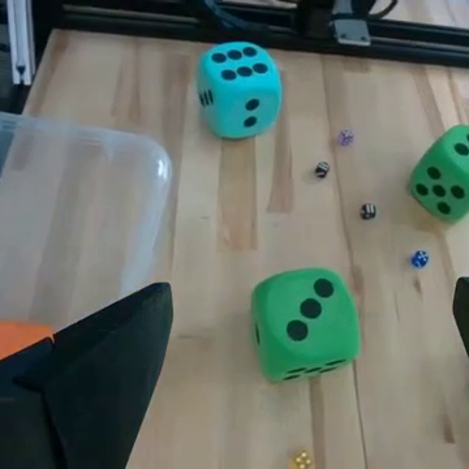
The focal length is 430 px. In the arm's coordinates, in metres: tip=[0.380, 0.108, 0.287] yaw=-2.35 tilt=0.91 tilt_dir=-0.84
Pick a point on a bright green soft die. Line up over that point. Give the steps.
Bright green soft die: pixel (306, 331)
Where the gripper would land: (264, 435)
Gap right in the picture ≈ 0.028 m
Gap up in the picture ≈ 0.067 m
Picture right, in the arm's axes = (cos(yaw), sin(yaw)) = (cos(-2.35), sin(-2.35)) = (-0.703, -0.711)
Picture up, in the arm's axes = (-sin(yaw), cos(yaw)) = (0.711, -0.703)
Move = gap right * picture right + gap up * picture up = 0.028 * (-0.703, -0.711) + 0.067 * (0.711, -0.703) = (0.028, -0.067) m
Goal = tip + move = (0.380, 0.108) + (0.028, -0.067) = (0.408, 0.041) m
Distance to move = sqrt(0.028^2 + (-0.067)^2) = 0.073 m
Already lined up (within 0.02 m)? 0.073 >= 0.02, so no
